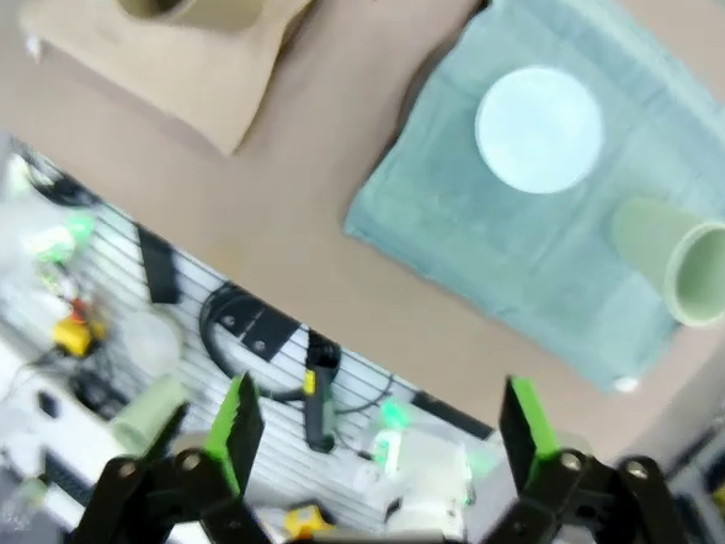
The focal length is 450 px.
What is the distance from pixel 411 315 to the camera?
1.628 ft

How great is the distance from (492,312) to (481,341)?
0.137ft

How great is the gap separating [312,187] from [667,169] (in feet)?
1.259

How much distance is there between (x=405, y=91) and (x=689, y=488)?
2.045m

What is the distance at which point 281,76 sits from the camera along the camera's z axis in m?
0.422

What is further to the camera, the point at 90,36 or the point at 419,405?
the point at 419,405

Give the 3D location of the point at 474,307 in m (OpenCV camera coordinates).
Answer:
(0.123, 0.039, 0.482)

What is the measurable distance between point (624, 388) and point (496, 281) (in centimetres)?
22.6

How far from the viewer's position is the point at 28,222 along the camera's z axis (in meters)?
0.588

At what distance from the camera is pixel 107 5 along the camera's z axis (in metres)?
0.405

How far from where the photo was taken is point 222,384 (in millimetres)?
754

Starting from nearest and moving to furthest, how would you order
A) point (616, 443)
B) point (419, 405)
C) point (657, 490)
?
1. point (657, 490)
2. point (616, 443)
3. point (419, 405)

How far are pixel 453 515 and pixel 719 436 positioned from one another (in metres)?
1.623

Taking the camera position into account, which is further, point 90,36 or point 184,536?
point 184,536

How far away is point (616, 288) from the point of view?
0.443 meters

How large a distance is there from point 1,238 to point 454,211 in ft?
2.163

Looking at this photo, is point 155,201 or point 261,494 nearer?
point 155,201

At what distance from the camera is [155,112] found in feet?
1.483

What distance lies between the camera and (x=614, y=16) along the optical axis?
347mm

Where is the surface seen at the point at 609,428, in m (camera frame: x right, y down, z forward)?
(0.333, 0.213, 0.515)

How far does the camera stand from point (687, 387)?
1.390 metres

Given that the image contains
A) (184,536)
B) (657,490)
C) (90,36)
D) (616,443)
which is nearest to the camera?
(657,490)

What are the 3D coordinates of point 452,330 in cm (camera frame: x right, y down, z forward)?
(10.1, 6.6, 49.6)
